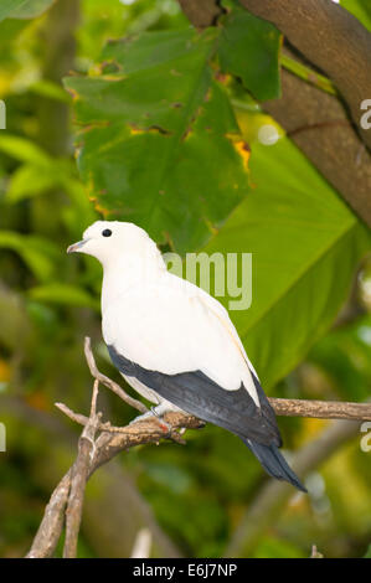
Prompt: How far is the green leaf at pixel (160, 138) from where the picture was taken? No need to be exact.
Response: approx. 191 centimeters

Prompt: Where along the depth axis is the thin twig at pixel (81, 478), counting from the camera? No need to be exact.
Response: approx. 120 centimeters

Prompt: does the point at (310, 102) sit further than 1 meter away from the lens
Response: yes

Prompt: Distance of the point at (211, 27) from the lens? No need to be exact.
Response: approx. 194 centimeters

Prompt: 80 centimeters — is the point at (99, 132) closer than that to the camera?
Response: no

